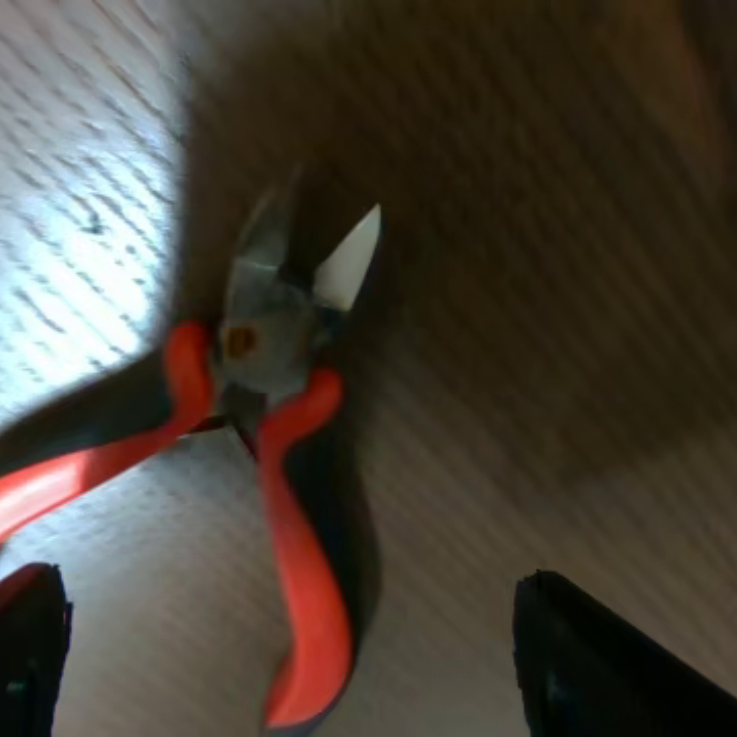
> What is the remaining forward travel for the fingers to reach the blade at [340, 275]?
1.4 centimeters
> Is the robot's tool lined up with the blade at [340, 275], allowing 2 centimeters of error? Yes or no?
no
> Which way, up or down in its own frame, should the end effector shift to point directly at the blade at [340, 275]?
up
